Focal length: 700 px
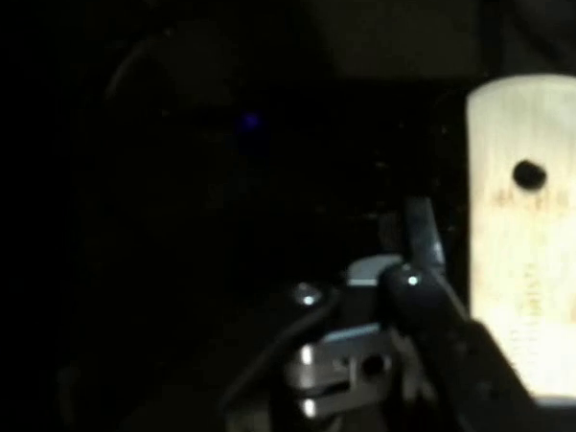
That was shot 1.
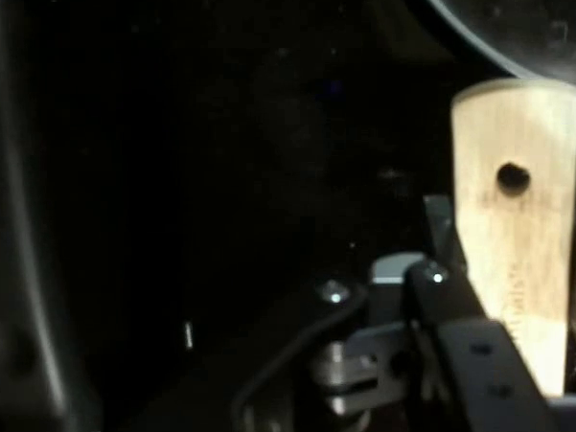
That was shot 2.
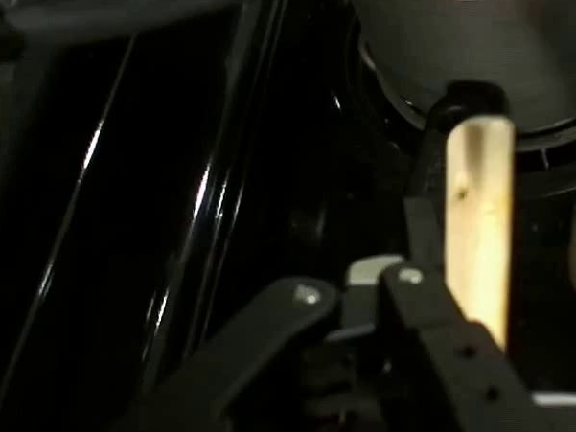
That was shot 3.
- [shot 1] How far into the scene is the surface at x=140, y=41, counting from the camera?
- Roughly 0.174 m
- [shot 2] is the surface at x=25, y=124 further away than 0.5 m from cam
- No
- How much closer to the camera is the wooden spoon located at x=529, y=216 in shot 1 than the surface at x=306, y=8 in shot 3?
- 0.348 m
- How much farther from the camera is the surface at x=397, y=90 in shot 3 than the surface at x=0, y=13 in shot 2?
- 0.188 m
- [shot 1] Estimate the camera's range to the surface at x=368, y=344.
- Roughly 0.118 m
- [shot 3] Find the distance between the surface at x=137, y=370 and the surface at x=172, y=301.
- Roughly 0.039 m
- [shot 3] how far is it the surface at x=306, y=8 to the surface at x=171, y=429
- Roughly 0.436 m
